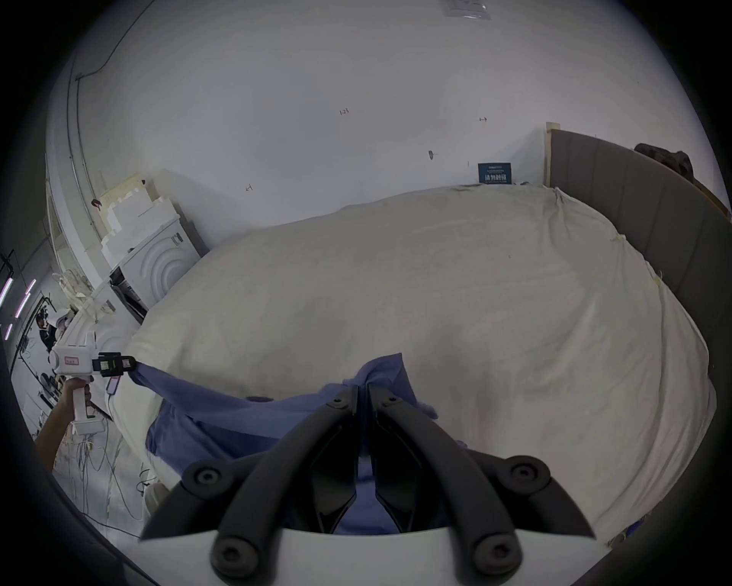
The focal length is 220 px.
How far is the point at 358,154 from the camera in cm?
87.9

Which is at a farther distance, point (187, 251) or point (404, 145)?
point (187, 251)

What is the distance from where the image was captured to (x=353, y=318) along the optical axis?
423 mm

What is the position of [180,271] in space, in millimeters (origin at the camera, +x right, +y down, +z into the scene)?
(-1227, -144, 1084)

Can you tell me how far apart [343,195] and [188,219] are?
3.999ft

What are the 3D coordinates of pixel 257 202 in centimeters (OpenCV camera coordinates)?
(-63.4, -52.9, 109.3)

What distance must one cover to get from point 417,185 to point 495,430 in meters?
1.02

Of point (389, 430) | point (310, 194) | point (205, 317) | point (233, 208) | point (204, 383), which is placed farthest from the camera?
point (233, 208)

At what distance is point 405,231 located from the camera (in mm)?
639

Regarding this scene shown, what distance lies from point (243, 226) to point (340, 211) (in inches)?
27.89

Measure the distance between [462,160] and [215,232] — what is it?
1.59 metres

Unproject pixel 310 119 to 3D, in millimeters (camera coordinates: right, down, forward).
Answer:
(-258, -810, 774)

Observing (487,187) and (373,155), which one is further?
(373,155)

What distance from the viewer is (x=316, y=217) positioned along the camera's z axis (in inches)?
39.86

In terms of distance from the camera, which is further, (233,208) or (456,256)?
(233,208)

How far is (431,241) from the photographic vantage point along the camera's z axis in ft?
1.83

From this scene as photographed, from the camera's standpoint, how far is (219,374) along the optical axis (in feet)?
1.29

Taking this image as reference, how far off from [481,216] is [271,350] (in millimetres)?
692

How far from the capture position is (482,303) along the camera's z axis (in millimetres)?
366

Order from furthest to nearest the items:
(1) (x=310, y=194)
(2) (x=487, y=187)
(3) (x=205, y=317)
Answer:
(1) (x=310, y=194), (2) (x=487, y=187), (3) (x=205, y=317)

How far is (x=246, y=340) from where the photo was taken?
1.480 feet

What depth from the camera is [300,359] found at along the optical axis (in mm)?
380

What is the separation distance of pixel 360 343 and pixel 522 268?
37.9 cm
